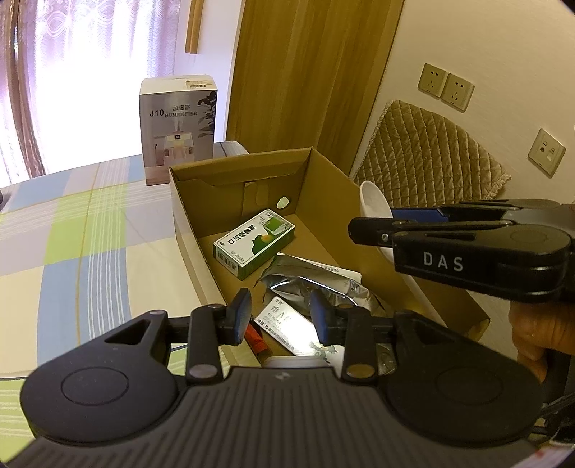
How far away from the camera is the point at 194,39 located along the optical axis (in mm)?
691

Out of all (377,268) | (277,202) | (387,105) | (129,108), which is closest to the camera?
(377,268)

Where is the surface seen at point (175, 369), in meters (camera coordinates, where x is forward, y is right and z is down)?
(0.246, -0.116, 0.150)

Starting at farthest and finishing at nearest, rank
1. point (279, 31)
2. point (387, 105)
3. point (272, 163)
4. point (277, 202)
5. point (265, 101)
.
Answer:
point (387, 105), point (265, 101), point (279, 31), point (277, 202), point (272, 163)

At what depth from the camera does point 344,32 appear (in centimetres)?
56.6

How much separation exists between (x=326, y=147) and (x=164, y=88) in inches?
22.68

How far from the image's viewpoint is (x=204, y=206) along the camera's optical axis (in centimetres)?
35.2

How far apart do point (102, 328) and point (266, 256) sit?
241 mm

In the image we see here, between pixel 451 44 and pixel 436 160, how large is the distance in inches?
13.79

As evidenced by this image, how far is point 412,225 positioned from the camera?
0.134 metres

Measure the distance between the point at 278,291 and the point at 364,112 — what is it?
74.8 cm

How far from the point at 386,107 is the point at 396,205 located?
30.2 centimetres

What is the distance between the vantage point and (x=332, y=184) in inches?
14.61

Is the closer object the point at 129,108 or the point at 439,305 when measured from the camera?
the point at 439,305

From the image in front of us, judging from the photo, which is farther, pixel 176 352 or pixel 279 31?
pixel 279 31

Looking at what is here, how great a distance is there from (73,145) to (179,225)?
1.248m

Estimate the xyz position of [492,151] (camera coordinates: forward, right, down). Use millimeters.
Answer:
(512, 538, -202)

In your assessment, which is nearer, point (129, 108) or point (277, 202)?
point (277, 202)

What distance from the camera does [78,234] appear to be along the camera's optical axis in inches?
13.44

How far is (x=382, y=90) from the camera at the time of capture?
75.6 cm

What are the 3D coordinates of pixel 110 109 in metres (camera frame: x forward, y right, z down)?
(1.024, -0.844, -0.589)

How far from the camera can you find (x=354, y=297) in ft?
0.839

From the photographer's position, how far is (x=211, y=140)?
455mm
